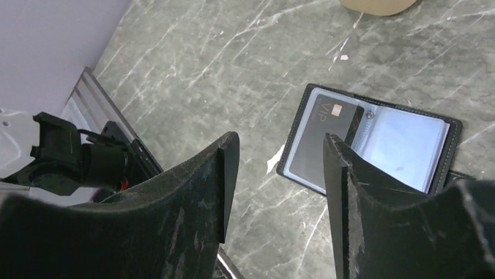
To center on the beige oblong tray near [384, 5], the arm must translate right.
To line up with the card holder near [389, 130], the gripper must shift right.
Ignoring sideways offset, the beige oblong tray is ahead of the fingertips along the approach axis by 18 cm.
Along where the gripper points, the separation between its tips and the card holder near [389, 130] is 8 cm.
